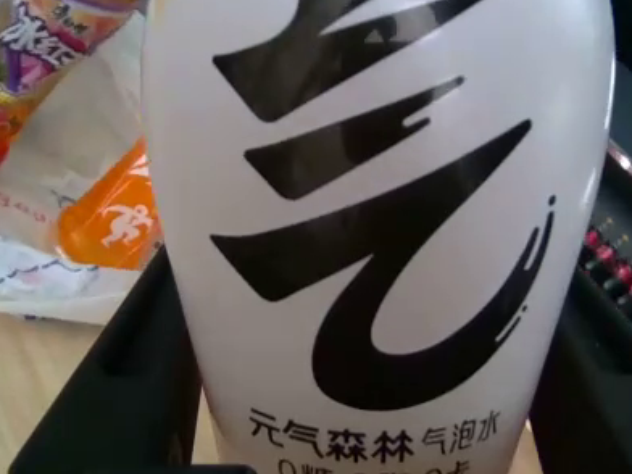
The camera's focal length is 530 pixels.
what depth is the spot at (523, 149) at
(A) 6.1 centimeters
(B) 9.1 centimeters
A
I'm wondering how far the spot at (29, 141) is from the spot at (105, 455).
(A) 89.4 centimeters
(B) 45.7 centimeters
B
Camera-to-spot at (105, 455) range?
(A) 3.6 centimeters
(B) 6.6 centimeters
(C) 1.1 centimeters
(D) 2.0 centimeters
B
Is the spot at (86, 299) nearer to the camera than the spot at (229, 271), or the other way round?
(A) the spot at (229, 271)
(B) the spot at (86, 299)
A
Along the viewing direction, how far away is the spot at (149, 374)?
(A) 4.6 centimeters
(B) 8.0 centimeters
B
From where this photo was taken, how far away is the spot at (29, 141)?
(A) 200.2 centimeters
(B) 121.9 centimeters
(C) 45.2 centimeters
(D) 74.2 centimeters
C
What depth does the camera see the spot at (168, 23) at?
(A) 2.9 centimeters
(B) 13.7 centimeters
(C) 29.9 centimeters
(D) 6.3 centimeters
D
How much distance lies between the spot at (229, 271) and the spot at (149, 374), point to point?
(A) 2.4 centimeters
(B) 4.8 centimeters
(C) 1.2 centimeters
A
